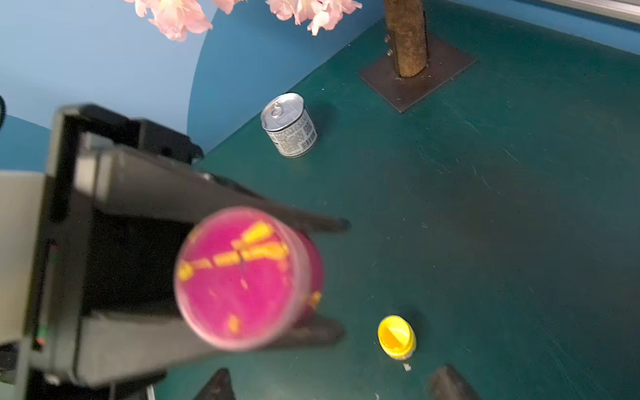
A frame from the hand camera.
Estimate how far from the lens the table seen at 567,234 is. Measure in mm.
329 mm.
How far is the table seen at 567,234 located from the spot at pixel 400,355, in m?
0.207 m.
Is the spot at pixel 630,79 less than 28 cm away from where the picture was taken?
No.
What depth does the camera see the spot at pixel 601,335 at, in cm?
27.6 cm.
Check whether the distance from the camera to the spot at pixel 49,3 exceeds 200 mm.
Yes.
